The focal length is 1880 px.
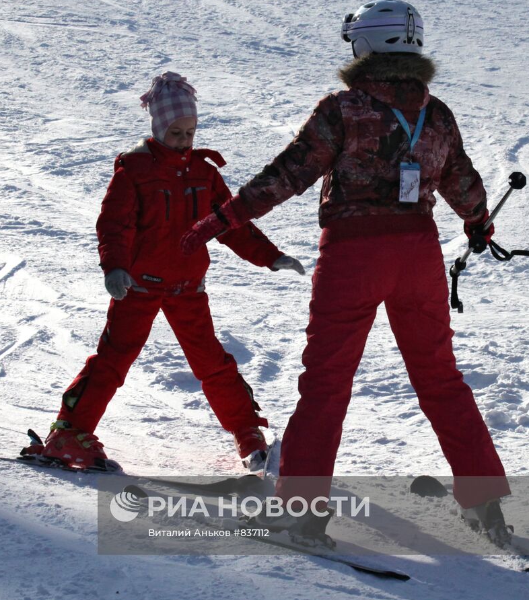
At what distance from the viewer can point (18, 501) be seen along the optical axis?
6300 millimetres

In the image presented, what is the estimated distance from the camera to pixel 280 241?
1559 cm

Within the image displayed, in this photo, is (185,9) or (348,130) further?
(185,9)

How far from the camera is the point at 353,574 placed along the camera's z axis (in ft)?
18.4

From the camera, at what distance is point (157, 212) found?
293 inches

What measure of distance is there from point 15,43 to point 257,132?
313 inches

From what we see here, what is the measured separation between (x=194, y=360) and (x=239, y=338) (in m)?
3.54

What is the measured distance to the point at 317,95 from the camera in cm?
2348

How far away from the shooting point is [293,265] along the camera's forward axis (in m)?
7.30

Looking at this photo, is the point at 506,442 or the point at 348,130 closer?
the point at 348,130

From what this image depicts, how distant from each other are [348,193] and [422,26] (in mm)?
661

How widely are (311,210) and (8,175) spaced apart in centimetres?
331

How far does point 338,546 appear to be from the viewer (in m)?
6.22

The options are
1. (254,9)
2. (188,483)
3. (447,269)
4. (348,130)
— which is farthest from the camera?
(254,9)

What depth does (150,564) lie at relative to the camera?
17.9 feet

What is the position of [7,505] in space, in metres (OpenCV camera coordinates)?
(-0.84, 0.67, 6.16)

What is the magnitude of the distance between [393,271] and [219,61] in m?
20.8

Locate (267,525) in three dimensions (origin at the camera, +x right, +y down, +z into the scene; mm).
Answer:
(10, 751, 6270)

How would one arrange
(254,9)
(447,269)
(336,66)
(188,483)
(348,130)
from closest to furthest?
1. (348,130)
2. (188,483)
3. (447,269)
4. (336,66)
5. (254,9)

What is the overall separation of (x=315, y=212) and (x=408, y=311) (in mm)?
10575

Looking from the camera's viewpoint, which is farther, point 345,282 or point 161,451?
point 161,451

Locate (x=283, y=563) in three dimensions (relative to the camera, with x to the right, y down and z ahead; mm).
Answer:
(55, 789, 5641)

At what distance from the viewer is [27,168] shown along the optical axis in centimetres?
1900
